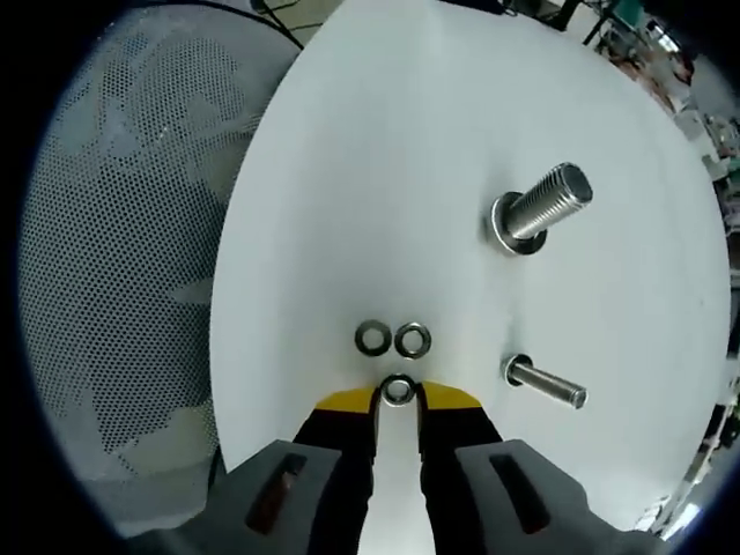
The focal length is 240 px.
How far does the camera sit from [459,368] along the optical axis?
0.125 m

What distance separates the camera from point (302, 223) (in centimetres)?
13.5

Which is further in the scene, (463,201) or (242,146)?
(242,146)

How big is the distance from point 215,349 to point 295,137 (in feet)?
0.508

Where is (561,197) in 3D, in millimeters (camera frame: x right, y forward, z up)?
(66, 72, 31)

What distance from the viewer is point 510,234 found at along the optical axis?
4.53 inches

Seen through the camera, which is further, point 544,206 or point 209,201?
point 209,201

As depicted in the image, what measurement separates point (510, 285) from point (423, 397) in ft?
0.267

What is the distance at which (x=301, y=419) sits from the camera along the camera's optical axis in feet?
0.400

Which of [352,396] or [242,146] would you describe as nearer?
[352,396]

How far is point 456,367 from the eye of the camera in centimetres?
12.5

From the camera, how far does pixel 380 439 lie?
12.0cm

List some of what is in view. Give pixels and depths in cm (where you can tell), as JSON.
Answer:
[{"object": "white table", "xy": [382, 150], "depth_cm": 14.0}, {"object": "chair", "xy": [127, 254]}, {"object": "thinner stud", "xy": [546, 385], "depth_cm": 8.4}, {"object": "thick threaded stud", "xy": [544, 199], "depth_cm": 8.2}, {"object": "small steel washer", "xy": [398, 390], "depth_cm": 12.3}]

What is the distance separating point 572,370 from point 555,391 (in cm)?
7.4

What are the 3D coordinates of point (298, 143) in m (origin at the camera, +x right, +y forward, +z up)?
(-0.060, 0.142, 0.092)

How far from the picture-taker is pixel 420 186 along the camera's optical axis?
13.7cm

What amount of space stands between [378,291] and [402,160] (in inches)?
3.24

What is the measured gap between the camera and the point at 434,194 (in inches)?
5.37
